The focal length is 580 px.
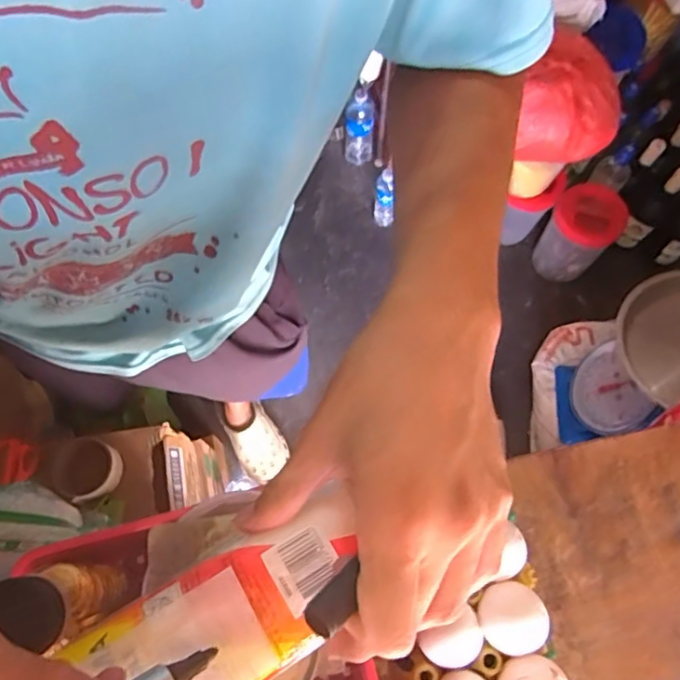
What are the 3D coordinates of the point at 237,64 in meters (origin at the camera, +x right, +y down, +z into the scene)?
(-0.044, -0.117, 0.247)

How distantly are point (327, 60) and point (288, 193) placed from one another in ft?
0.325

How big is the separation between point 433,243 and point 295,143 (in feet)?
0.342

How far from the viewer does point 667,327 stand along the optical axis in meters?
1.208

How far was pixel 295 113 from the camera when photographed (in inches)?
11.56

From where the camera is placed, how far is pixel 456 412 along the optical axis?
23.2cm

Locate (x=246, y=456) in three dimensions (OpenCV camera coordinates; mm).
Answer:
(-232, 288, 1404)

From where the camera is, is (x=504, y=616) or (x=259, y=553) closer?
(x=259, y=553)

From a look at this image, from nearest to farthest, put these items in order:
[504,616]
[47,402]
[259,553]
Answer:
1. [259,553]
2. [504,616]
3. [47,402]

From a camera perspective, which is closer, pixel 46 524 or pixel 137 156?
pixel 137 156

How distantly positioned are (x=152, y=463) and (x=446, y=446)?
777 mm

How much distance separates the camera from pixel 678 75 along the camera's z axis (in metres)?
1.806

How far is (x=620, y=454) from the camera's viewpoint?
50.7 cm

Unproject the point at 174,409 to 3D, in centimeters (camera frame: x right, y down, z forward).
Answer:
(-43.3, 18.3, 147.7)

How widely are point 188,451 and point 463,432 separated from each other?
91.8 centimetres

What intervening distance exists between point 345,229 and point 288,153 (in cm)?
147.6

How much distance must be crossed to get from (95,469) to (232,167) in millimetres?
659

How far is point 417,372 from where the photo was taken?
0.235m

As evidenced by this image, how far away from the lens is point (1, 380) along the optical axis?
1174 mm

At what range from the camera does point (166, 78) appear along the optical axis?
23.7 cm

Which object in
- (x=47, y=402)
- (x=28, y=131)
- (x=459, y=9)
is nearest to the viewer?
(x=28, y=131)

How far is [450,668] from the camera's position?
1.301 feet

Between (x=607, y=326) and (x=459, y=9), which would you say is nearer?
(x=459, y=9)
